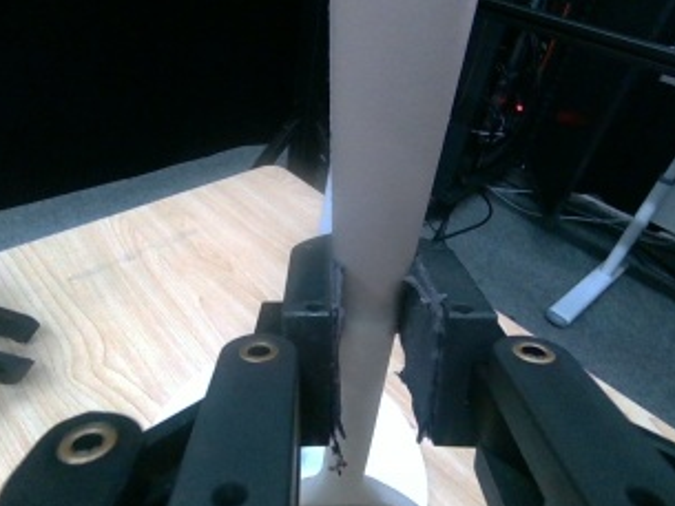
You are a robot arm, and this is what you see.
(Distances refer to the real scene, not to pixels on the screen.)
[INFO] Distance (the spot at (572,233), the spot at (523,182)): 0.3m.
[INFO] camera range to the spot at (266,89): 1.7m.
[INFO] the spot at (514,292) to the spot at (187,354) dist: 1.3m.
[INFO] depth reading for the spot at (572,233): 1.9m.
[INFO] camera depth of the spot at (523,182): 2.1m.
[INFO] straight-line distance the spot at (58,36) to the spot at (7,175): 0.4m.
